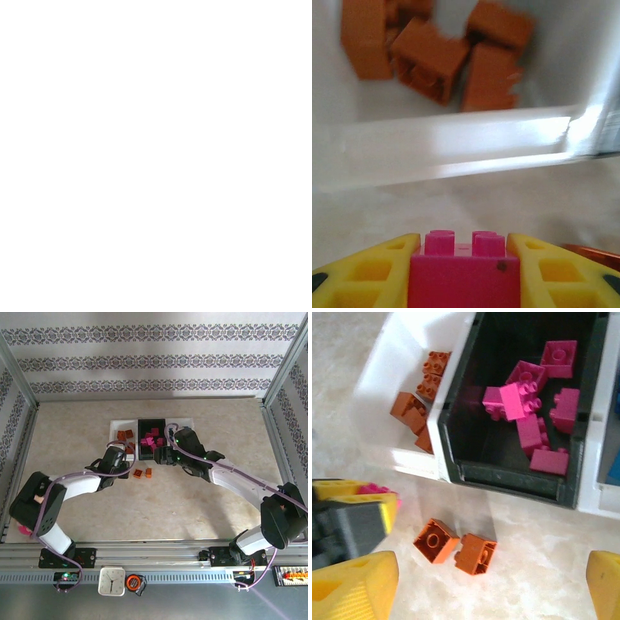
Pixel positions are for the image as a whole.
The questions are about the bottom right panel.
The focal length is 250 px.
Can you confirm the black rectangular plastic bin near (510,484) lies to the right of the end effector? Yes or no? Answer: yes
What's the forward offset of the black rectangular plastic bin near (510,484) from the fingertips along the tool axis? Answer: ~125 mm
